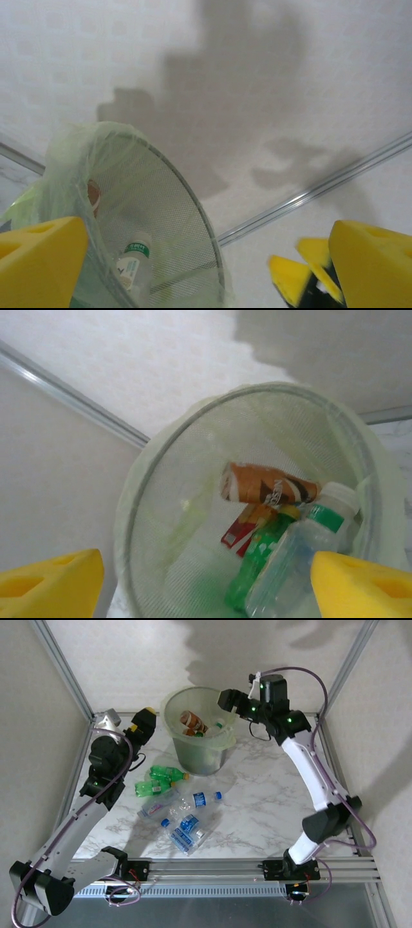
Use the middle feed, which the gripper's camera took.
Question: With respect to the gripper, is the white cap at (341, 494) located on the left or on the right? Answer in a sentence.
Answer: Compared with the jaws, the white cap at (341, 494) is off to the right.

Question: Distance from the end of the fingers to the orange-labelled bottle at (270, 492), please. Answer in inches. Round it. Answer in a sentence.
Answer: From the end effector fingertips to the orange-labelled bottle at (270, 492) it is 10in.

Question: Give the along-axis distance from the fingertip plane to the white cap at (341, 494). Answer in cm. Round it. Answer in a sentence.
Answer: The fingertips would come level with the white cap at (341, 494) after a forward move of 16cm.

